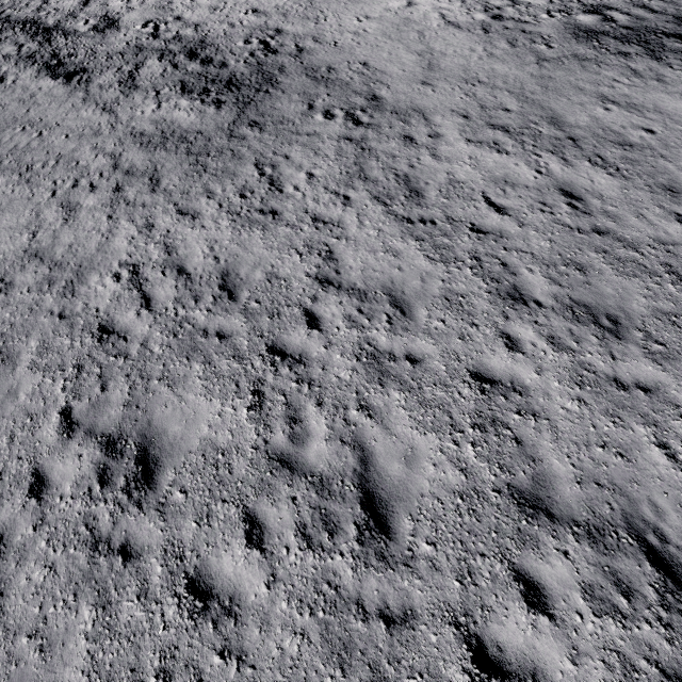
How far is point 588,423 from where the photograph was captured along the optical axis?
5.89m

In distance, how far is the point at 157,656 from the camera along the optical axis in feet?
15.4

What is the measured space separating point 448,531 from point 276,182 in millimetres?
9910

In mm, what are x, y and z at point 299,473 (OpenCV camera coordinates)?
(-701, 2268, 5828)

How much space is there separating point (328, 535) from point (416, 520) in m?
1.38

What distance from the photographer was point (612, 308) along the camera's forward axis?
23.2 feet

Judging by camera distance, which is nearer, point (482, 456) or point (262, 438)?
point (482, 456)

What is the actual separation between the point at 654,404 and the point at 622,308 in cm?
211

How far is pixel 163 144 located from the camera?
475 inches

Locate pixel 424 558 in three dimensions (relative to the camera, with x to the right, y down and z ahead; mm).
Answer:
(1239, 3228, 5051)

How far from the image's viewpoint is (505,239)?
27.4 feet

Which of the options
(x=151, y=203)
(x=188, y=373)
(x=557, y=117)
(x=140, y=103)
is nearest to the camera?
(x=188, y=373)

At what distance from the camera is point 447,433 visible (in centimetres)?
599

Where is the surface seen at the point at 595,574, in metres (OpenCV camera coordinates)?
(3.58, 3.29, 4.80)

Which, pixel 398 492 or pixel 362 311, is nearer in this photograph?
pixel 398 492

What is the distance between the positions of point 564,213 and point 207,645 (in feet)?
37.0

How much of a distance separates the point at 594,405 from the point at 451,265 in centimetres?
400

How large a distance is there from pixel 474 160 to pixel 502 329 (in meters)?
6.05

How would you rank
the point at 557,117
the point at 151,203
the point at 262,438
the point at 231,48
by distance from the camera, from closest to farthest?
the point at 262,438
the point at 151,203
the point at 557,117
the point at 231,48

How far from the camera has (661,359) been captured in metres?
6.40

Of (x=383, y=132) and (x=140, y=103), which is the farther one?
(x=140, y=103)

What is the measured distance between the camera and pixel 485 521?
5242 mm

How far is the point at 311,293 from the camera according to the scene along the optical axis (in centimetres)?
792
